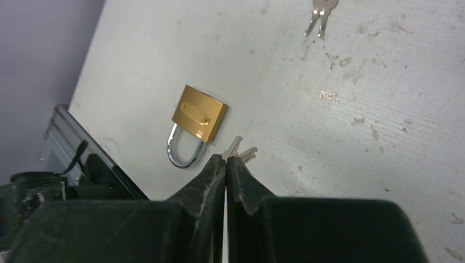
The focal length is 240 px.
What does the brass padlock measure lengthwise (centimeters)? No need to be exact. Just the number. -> 10
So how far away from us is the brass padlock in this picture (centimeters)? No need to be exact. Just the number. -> 28
